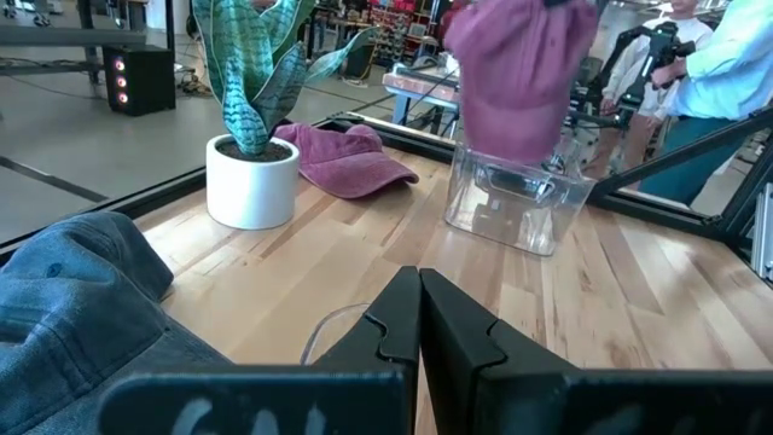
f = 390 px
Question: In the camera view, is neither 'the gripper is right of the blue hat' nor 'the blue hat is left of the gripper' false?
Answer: yes

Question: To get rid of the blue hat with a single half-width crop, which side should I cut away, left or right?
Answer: left

